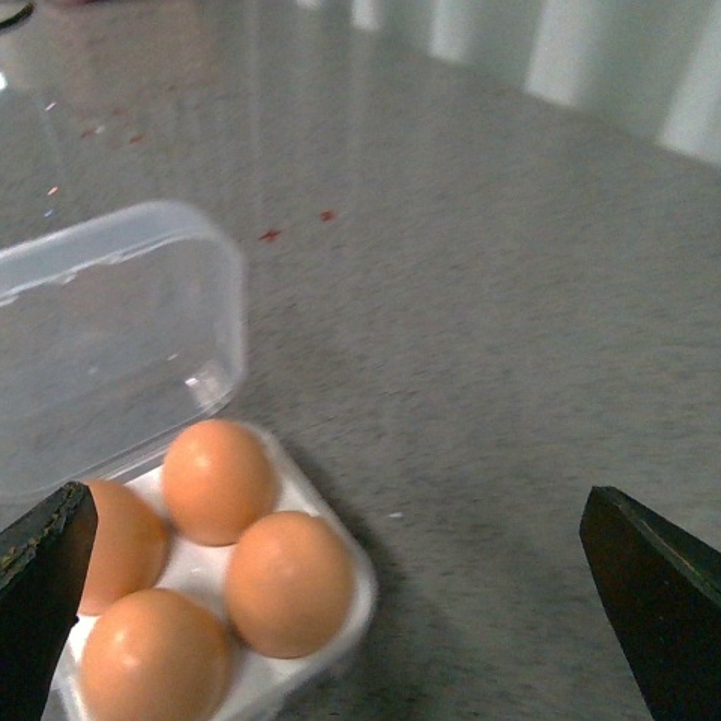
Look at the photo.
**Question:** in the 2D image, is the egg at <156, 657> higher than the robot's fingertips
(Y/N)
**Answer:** N.

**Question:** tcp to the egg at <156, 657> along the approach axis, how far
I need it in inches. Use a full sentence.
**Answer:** Only counting the approach direction, the egg at <156, 657> is forward of the fingertip plane by 0.8 in.

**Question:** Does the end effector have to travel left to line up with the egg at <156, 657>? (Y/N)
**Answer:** Y

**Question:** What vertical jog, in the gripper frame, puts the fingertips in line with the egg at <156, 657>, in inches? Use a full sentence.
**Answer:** Measured in the wrist cam image, the egg at <156, 657>'s vertical distance from the end effector's aim line is 2.9 in down.

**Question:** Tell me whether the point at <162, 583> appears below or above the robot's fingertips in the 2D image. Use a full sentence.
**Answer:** In the 2D image, the point at <162, 583> is below the robot's fingertips.

